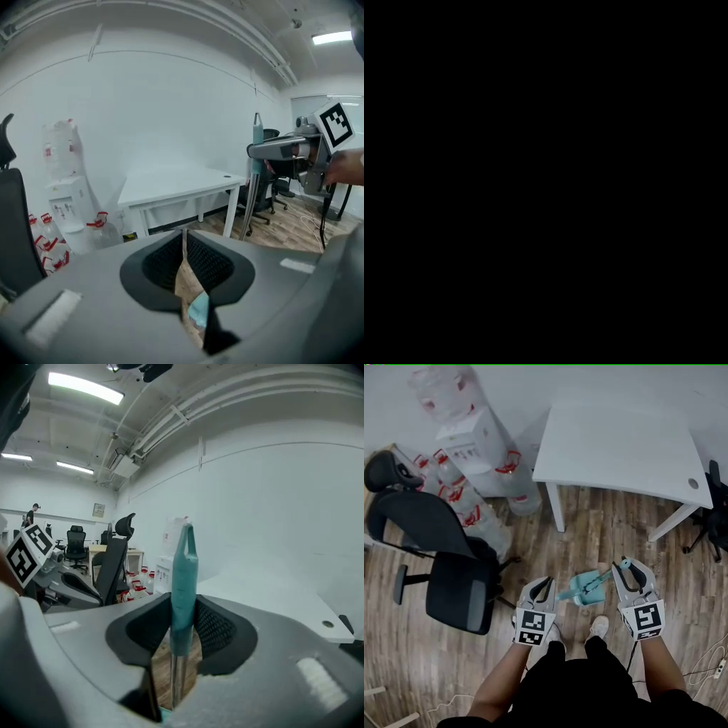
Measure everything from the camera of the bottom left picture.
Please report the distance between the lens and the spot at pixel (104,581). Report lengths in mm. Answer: 629 millimeters, roughly.
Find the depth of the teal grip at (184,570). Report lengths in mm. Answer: The camera is 83 millimeters from the teal grip at (184,570).
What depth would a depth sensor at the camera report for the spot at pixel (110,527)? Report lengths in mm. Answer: The spot at pixel (110,527) sits about 3168 millimeters away.
